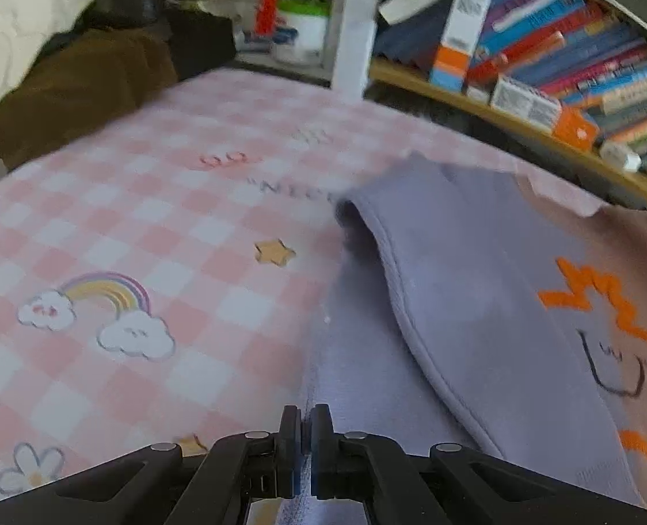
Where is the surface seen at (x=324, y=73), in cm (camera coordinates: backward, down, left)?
(-61.2, -28.9, -0.3)

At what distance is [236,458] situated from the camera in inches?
3.30

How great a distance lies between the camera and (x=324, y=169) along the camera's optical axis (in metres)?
0.375

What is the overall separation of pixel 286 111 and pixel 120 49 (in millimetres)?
201

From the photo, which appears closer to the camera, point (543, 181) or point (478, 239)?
point (478, 239)

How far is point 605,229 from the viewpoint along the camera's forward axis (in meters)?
0.386

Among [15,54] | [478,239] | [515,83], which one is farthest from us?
[515,83]

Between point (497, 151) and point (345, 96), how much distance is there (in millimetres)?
204

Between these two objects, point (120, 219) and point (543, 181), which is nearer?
point (120, 219)

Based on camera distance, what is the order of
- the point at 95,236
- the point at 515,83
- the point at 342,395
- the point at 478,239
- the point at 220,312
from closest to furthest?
1. the point at 342,395
2. the point at 220,312
3. the point at 95,236
4. the point at 478,239
5. the point at 515,83

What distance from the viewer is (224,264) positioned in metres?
0.266

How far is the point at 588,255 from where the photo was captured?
0.350 metres

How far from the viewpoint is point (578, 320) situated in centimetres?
28.2

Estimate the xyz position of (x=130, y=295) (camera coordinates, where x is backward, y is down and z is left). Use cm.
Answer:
(-23.5, 1.8, 11.3)

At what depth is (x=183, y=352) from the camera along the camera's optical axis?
0.697 ft

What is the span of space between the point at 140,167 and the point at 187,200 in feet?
0.231

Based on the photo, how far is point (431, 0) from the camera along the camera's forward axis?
0.429 m

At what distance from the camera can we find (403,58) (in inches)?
22.29

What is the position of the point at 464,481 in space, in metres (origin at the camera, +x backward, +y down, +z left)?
(-0.074, 0.042, -0.028)

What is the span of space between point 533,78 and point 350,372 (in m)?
0.514

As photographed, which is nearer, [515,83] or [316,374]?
[316,374]

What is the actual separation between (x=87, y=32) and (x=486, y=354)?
0.563 metres

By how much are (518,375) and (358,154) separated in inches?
10.46
